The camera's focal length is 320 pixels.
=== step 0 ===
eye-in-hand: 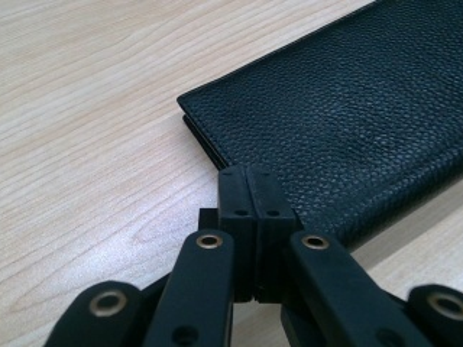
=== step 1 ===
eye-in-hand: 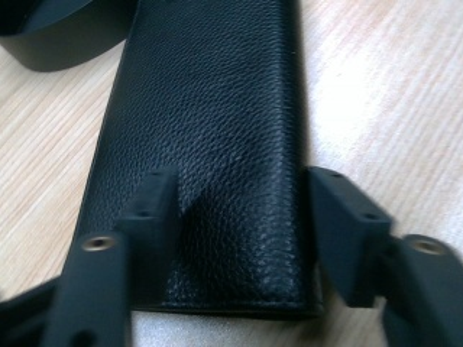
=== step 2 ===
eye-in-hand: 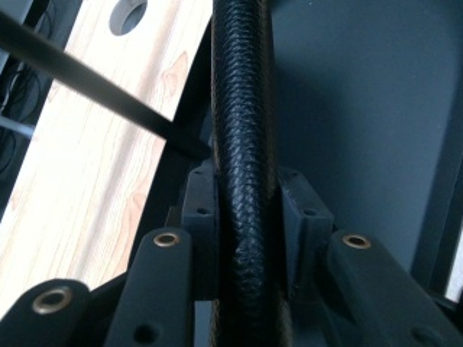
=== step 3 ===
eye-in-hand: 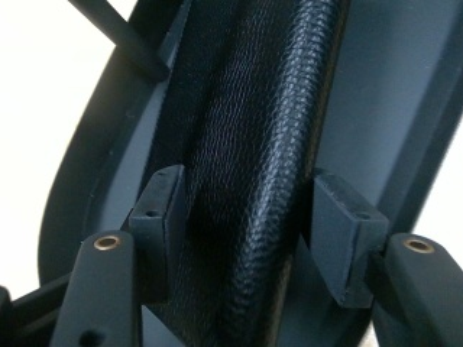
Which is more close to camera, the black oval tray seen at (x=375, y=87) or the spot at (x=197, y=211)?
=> the spot at (x=197, y=211)
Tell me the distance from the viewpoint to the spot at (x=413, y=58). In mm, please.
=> approximately 146mm
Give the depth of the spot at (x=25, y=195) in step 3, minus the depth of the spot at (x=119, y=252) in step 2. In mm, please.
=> -33mm
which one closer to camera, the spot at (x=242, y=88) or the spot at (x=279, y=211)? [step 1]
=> the spot at (x=279, y=211)
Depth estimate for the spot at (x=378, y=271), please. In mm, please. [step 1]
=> approximately 69mm
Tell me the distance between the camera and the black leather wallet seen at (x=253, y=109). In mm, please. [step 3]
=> approximately 98mm
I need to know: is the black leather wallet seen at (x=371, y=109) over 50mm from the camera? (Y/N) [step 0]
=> Y
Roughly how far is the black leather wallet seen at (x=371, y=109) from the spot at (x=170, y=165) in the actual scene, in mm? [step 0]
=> approximately 85mm
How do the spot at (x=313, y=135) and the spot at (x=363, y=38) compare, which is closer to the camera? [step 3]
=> the spot at (x=313, y=135)
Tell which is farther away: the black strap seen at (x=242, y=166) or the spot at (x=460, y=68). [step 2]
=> the spot at (x=460, y=68)
